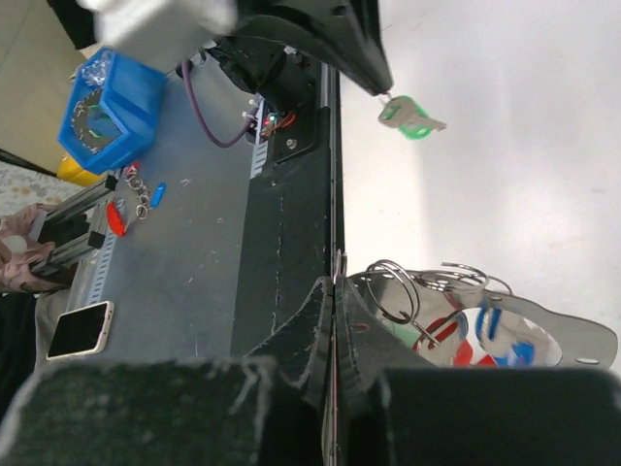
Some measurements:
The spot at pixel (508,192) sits 34 cm from the camera.
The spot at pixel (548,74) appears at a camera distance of 36 cm.
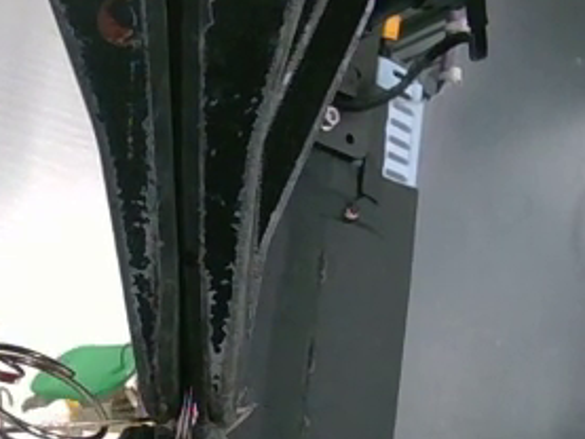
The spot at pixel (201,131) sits 11 cm from the camera.
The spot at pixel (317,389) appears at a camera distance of 50 cm.
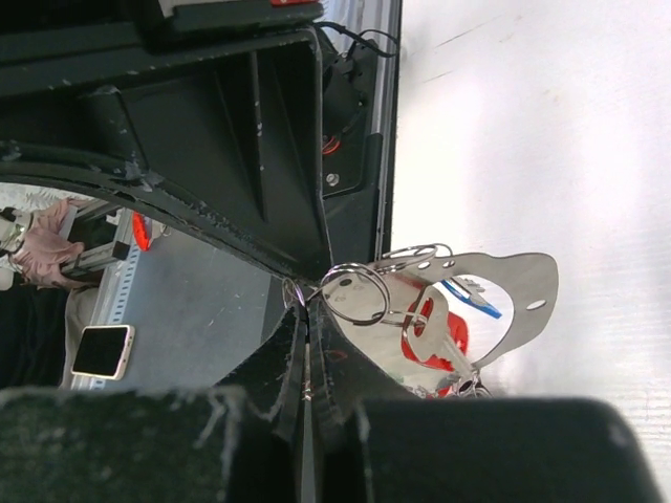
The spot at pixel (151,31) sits 9 cm from the camera.
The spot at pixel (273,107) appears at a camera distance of 14 cm.
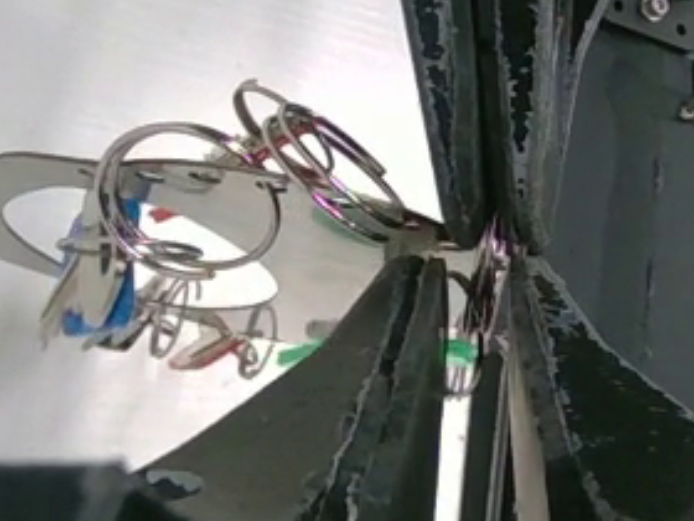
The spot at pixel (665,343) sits 50 cm from the camera.
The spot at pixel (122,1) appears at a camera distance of 41 cm.
